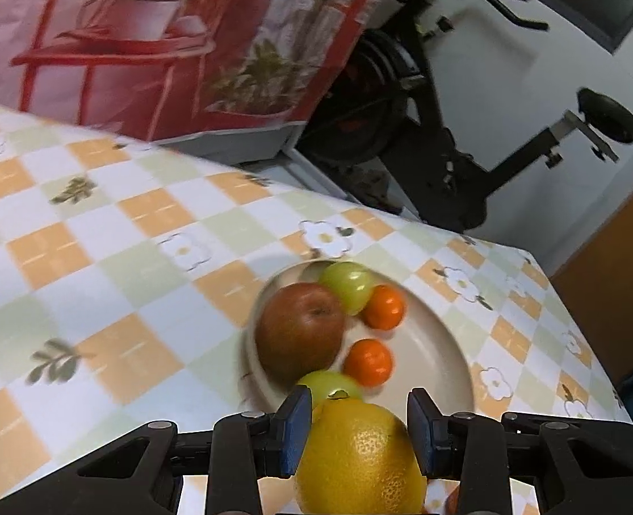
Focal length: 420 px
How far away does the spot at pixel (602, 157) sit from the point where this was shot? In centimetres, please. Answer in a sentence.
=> The distance from the camera to the spot at pixel (602, 157) is 97.2 cm.
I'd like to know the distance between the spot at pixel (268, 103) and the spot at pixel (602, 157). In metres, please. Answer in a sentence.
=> The 3D distance between the spot at pixel (268, 103) and the spot at pixel (602, 157) comes to 0.955 m.
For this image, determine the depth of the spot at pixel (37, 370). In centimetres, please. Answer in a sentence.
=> From the viewpoint of this photo, the spot at pixel (37, 370) is 21.4 cm away.
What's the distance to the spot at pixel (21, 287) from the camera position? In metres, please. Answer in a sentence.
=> In this image, the depth of the spot at pixel (21, 287) is roughly 0.247 m.
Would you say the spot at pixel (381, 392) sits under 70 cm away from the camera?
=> yes
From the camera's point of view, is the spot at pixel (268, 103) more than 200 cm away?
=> no
